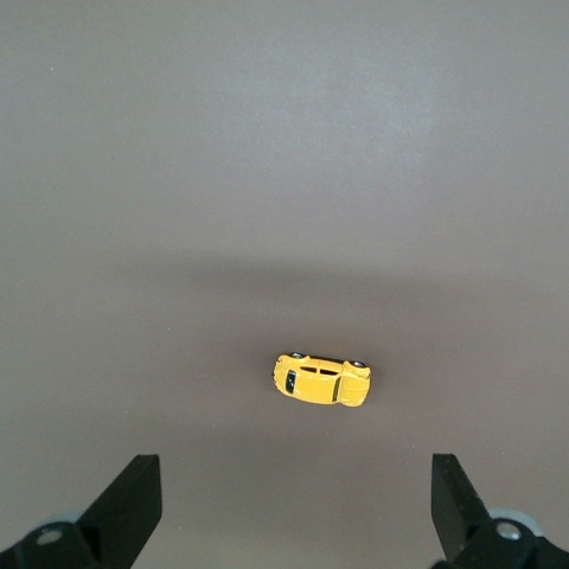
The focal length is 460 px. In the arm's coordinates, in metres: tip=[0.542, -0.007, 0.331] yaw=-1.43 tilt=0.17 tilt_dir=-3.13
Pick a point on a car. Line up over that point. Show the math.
Car: pixel (320, 379)
Where the gripper would land: (323, 266)
Gap right in the picture: about -0.004 m
Gap up in the picture: about -0.114 m
Picture right, in the arm's axes = (cos(yaw), sin(yaw)) = (cos(-1.43), sin(-1.43)) = (0.140, -0.990)
Picture up, in the arm's axes = (-sin(yaw), cos(yaw)) = (0.990, 0.140)
Move = gap right * picture right + gap up * picture up = -0.004 * (0.140, -0.990) + (-0.114) * (0.990, 0.140) = (-0.113, -0.012) m
Goal = tip + move = (0.542, -0.007) + (-0.113, -0.012) = (0.429, -0.019) m
Distance to move = sqrt((-0.113)^2 + (-0.012)^2) = 0.114 m
Lined up before moving (within 0.02 m)? 0.114 >= 0.02, so no
